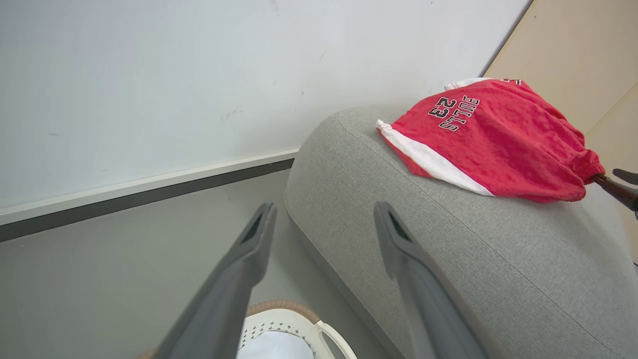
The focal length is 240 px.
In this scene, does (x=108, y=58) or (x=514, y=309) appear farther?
(x=108, y=58)

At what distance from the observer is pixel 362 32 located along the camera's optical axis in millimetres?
618

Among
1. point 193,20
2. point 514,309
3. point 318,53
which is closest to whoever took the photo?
point 514,309

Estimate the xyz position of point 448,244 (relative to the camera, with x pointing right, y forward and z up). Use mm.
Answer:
(162, 298, -68)

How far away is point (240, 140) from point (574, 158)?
0.623 m

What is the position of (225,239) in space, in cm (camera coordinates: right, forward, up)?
(-21.0, 54.6, -11.3)

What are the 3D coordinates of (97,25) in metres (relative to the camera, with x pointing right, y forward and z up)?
(-0.302, 0.313, 0.225)

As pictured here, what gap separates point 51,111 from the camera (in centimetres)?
33.8

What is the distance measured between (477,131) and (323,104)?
1.527 ft

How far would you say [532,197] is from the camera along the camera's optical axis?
0.320m

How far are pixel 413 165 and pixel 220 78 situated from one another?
0.398 metres

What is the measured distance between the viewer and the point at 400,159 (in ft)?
1.158

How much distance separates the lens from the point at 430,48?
865 millimetres

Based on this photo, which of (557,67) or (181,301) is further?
(557,67)

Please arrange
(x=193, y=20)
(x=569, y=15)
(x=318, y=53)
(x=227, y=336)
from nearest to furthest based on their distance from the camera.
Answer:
1. (x=227, y=336)
2. (x=193, y=20)
3. (x=318, y=53)
4. (x=569, y=15)

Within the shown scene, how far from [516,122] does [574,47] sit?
1280 mm

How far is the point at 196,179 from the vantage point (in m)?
0.579

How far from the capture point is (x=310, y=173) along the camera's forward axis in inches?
17.06

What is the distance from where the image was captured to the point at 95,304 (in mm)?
383

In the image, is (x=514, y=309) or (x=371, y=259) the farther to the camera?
(x=371, y=259)

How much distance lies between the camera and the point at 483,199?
31.5cm

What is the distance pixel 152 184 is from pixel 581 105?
5.661 feet

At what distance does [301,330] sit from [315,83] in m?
0.563
